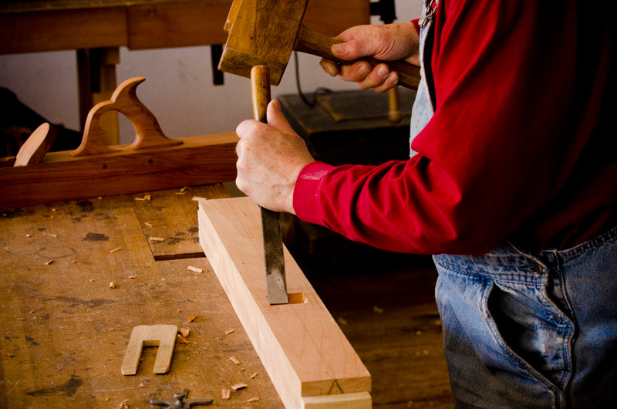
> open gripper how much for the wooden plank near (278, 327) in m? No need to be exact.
0.1 meters
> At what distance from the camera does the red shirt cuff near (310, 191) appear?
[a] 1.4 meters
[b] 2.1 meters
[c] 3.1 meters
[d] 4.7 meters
a
